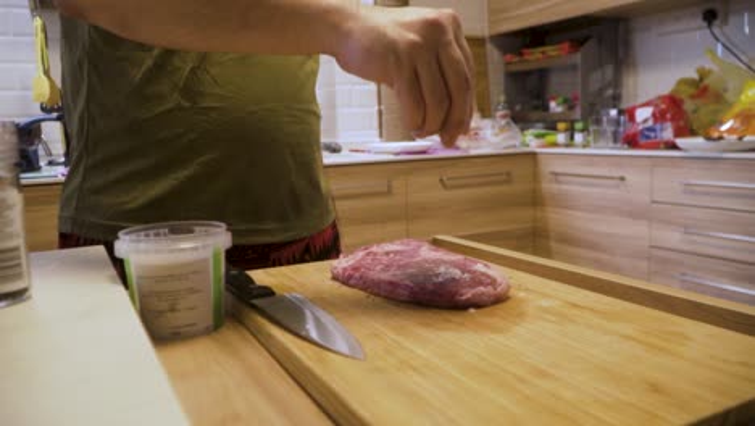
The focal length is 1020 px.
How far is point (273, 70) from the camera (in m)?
1.386
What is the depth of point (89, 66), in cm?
135.4
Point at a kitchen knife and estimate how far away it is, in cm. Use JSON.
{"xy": [294, 313], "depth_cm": 117.8}
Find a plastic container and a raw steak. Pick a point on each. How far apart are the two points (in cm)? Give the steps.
Plastic container: at (176, 275), depth ≈ 114.8 cm
Raw steak: at (421, 275), depth ≈ 125.8 cm
Gap in the image plane ≈ 28.2 cm
Depth gap = 125.8 − 114.8 = 11.0 cm
Straight-line distance = √(gap in the image plane² + depth gap²) = √(28.2² + 11.0²) = 30.3 cm
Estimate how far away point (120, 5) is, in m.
1.138
